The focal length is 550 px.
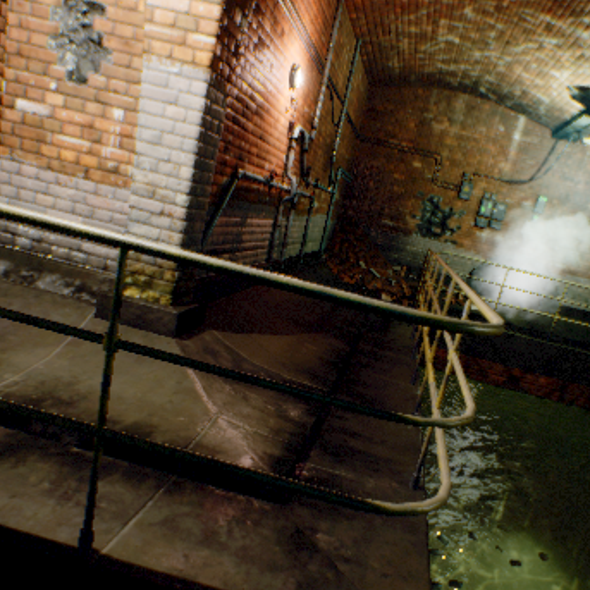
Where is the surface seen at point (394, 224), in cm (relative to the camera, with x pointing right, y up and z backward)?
(253, 164, -1381)

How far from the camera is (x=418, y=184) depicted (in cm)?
1361

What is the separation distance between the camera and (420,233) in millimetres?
13706

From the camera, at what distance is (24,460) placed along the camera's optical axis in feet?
9.46

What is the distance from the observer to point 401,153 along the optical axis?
13620 mm

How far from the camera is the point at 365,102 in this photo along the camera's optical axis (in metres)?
13.6

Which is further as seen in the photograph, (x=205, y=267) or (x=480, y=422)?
(x=480, y=422)

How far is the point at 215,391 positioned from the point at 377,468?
1256 mm

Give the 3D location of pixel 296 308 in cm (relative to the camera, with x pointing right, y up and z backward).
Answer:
(5, -23, -733)

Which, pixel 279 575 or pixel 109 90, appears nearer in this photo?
pixel 279 575

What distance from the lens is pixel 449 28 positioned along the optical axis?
938cm

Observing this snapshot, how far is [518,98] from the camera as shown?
1193cm

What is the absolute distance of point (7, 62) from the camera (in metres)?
4.51

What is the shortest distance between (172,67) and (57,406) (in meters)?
2.36

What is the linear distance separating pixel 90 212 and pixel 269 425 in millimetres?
2214

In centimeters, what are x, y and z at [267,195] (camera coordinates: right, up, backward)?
(-30, 115, -697)

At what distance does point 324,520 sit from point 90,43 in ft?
12.1

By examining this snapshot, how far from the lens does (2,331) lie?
4.07 m

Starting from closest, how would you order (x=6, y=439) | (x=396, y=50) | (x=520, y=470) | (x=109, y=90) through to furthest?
(x=6, y=439) → (x=109, y=90) → (x=396, y=50) → (x=520, y=470)

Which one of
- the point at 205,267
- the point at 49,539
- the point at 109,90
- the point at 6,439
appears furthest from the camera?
the point at 109,90

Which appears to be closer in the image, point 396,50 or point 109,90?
point 109,90

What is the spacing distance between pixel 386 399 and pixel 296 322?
6.38 feet

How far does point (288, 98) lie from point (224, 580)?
19.1ft
